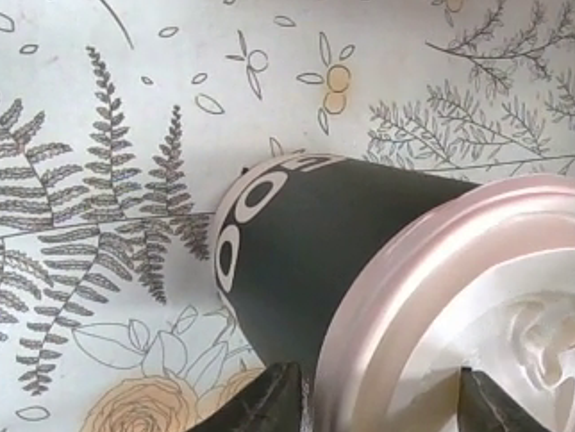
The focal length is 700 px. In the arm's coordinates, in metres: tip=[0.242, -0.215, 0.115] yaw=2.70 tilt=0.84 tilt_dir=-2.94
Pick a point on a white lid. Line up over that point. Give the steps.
White lid: at (518, 282)
Where the gripper would land: (377, 383)
Gap right in the image: about 0.023 m
Gap up in the image: about 0.022 m
Image right, in the arm's axes = (cos(yaw), sin(yaw)) = (cos(2.70), sin(2.70)) = (-0.904, 0.427)
Image up, in the arm's axes = (-sin(yaw), cos(yaw)) = (-0.427, -0.904)
Move = gap right * image right + gap up * image up = 0.023 * (-0.904, 0.427) + 0.022 * (-0.427, -0.904) = (-0.030, -0.010) m
Target = tip + move = (0.242, -0.215) + (-0.030, -0.010) = (0.212, -0.225) m
Length of the move = sqrt((-0.030)^2 + (-0.010)^2) = 0.032 m
Lined up already (within 0.02 m)? 0.032 >= 0.02, so no
